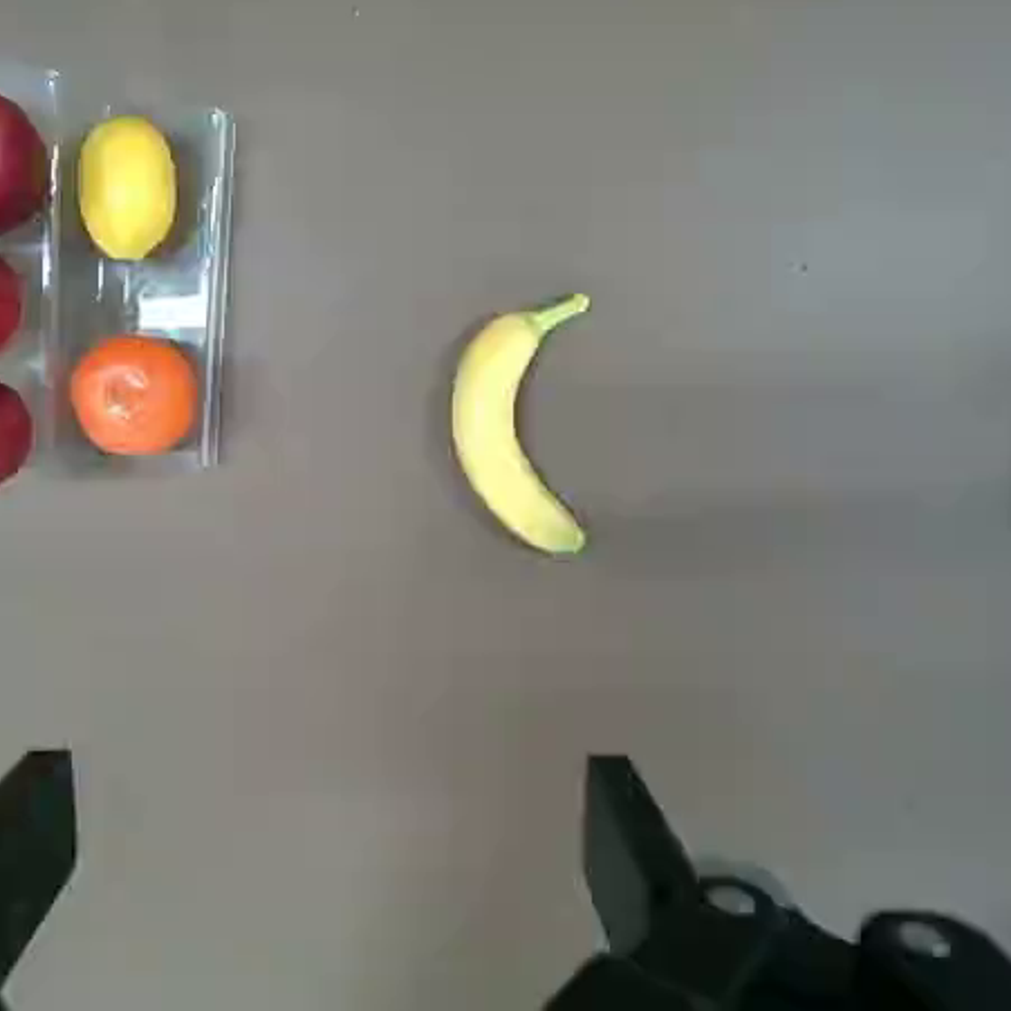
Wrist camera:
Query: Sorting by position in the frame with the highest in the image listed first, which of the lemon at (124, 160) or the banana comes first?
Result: the lemon
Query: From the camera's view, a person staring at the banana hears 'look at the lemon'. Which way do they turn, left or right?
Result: left
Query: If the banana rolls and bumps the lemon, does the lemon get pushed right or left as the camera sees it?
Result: left
